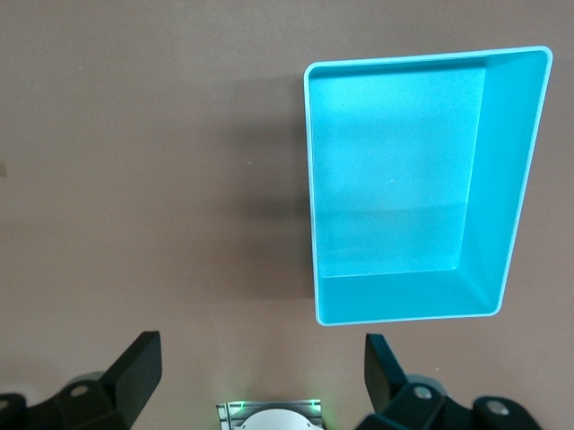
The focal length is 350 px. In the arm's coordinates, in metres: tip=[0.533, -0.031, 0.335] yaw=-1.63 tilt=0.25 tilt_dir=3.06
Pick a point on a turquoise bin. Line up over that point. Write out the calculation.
Turquoise bin: pixel (421, 139)
Where the gripper would land: (279, 172)
Offset right in the image ≈ 0.190 m
Offset up in the image ≈ 0.044 m
Image right, in the arm's axes = (cos(yaw), sin(yaw)) = (cos(-1.63), sin(-1.63)) = (-0.059, -0.998)
Image up, in the arm's axes = (-sin(yaw), cos(yaw)) = (0.998, -0.059)
Move = offset right × image right + offset up × image up = 0.190 × (-0.059, -0.998) + 0.044 × (0.998, -0.059) = (0.033, -0.192) m
New position = tip + move = (0.533, -0.031) + (0.033, -0.192) = (0.566, -0.223) m
Distance to move = √(0.033² + (-0.192)²) = 0.195 m
Lined up already (within 0.02 m)? 0.195 ≥ 0.02, so no
